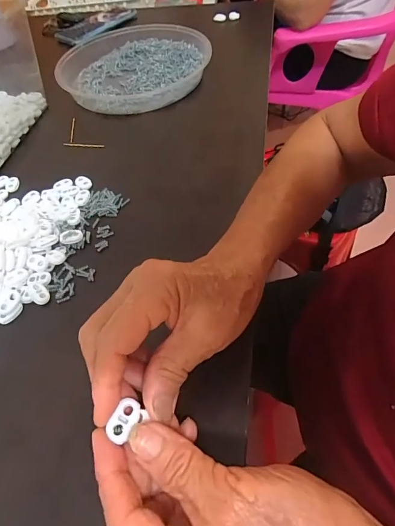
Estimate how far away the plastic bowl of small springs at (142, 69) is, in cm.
56.2
